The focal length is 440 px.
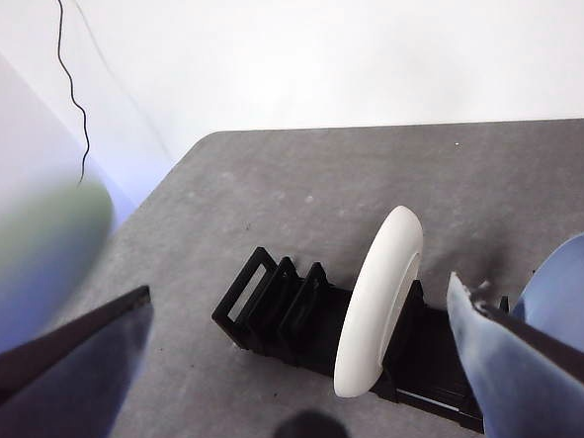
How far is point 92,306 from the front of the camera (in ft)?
2.675

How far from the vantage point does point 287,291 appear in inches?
24.17

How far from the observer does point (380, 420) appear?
68mm

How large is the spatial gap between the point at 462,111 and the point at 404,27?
172mm

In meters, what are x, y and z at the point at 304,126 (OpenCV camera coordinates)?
(0.027, -0.198, 0.943)

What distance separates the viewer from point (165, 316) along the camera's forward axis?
723 mm

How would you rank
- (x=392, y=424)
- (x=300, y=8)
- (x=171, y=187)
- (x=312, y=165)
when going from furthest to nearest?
(x=171, y=187) > (x=312, y=165) > (x=300, y=8) > (x=392, y=424)

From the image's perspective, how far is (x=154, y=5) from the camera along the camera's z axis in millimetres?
877

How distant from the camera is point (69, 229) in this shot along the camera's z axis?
1.403 m

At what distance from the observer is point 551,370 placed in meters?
0.076

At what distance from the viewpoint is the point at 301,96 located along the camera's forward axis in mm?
884

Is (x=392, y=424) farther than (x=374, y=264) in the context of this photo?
No

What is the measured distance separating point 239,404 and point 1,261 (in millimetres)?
1437

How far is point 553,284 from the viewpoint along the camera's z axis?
42.1 cm

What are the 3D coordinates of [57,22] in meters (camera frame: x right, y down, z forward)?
(-0.545, -0.459, 1.050)

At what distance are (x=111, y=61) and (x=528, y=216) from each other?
0.962 meters

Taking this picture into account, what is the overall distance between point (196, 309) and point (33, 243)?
868mm

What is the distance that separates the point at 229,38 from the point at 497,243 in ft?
2.001

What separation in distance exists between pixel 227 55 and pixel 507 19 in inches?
20.29

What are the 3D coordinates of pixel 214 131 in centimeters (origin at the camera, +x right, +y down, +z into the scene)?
(-19.0, -21.5, 110.1)

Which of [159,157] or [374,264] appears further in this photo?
[159,157]

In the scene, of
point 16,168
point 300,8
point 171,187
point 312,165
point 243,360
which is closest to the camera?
point 243,360

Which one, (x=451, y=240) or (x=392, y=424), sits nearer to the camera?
(x=392, y=424)
